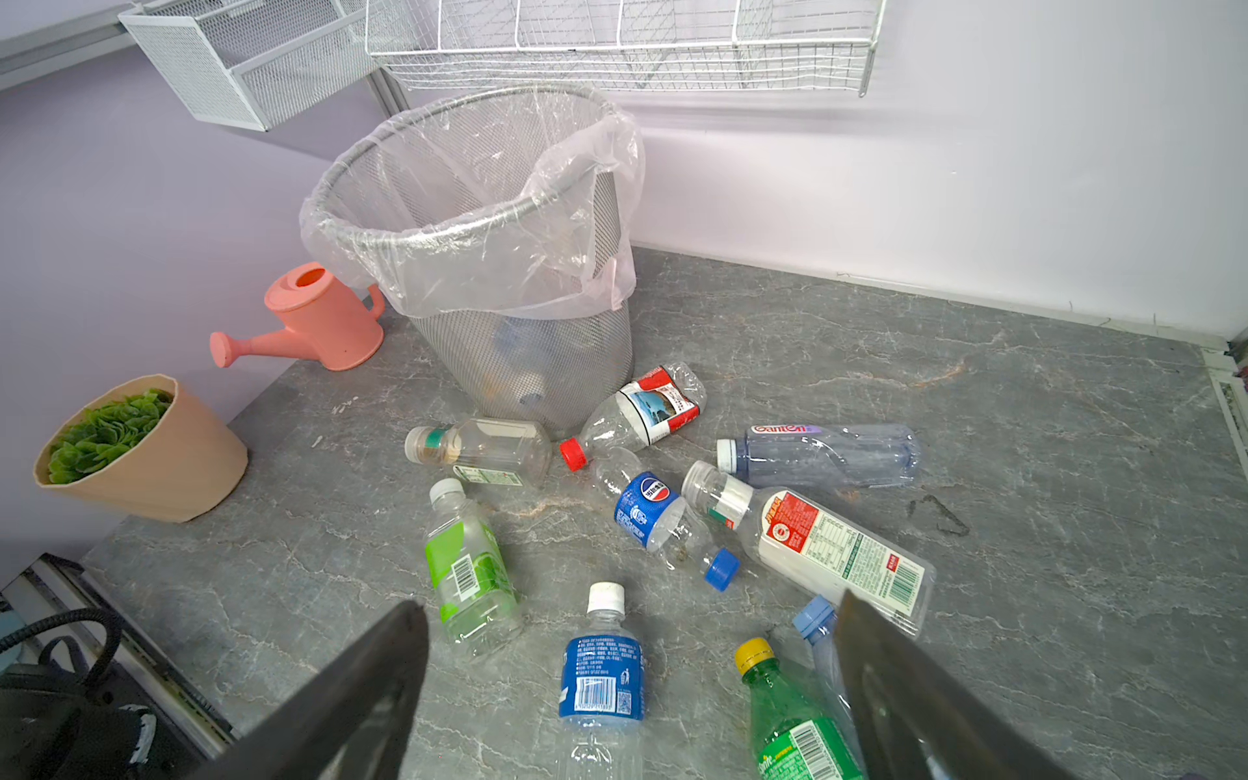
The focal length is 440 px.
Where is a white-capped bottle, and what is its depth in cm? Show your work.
Location: (604, 673)
Edges: (561, 680), (643, 682)
Span in pixels = √((643 − 561)² + (682 − 680)²) = 82 px
Real span ≈ 6.0 cm
Distance = focal length × real span ÷ span in pixels = 440 × 6.0 ÷ 82 = 32.2 cm
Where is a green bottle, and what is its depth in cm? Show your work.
Location: (799, 749)
Edges: (751, 740), (814, 704)
Span in pixels = √((814 − 751)² + (740 − 704)²) = 73 px
Real span ≈ 5.0 cm
Distance = focal length × real span ÷ span in pixels = 440 × 5.0 ÷ 73 = 30.1 cm
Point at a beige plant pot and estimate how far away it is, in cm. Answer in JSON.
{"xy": [184, 467], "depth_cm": 49.2}
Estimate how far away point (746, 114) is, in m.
0.555
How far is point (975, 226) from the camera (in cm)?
52.9
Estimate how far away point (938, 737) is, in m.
0.063
